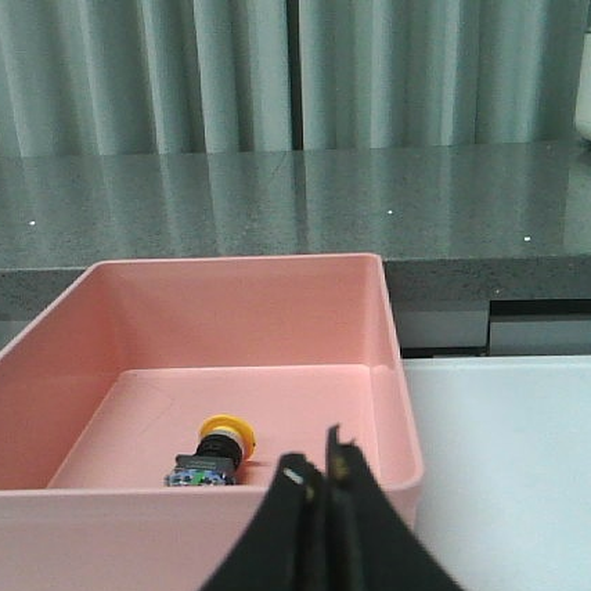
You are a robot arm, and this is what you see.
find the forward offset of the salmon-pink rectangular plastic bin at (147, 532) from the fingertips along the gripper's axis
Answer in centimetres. 14.2 cm
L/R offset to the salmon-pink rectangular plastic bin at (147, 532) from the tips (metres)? left by 0.073 m
